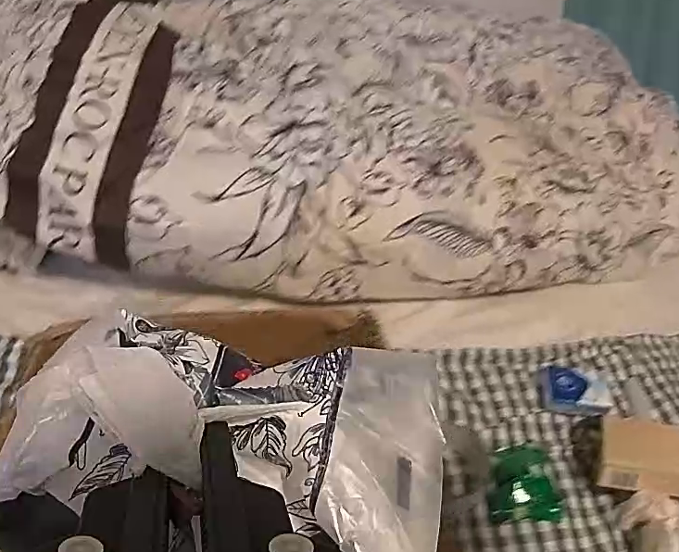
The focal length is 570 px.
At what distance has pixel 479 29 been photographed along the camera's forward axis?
2.740 ft

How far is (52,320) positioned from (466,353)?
17.49 inches

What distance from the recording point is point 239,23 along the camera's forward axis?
0.777 meters

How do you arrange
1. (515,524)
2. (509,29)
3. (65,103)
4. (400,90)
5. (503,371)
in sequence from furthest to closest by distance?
(509,29) > (400,90) > (503,371) > (65,103) > (515,524)

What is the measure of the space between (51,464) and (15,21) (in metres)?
0.656

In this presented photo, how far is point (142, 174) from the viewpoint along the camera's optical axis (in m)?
0.518

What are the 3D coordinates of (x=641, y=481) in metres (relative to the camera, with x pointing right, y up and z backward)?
(0.275, -0.167, -0.427)

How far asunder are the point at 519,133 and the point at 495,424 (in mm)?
396

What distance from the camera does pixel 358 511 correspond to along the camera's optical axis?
0.404 ft

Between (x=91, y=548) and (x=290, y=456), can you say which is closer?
(x=91, y=548)

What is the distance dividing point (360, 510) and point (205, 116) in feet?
1.616

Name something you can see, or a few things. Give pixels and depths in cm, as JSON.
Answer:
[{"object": "green packet", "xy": [522, 485], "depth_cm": 43.9}, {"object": "crinkled plastic bag", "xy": [384, 463], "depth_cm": 12.9}, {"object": "small carton", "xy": [652, 457], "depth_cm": 43.3}]

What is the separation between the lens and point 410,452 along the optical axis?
0.134m

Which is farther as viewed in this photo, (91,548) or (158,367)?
(158,367)

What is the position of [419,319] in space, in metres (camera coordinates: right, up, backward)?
(0.089, -0.047, -0.629)

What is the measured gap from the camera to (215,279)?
0.577 m

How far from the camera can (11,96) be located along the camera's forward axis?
508mm

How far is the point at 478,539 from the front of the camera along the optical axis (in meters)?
0.414
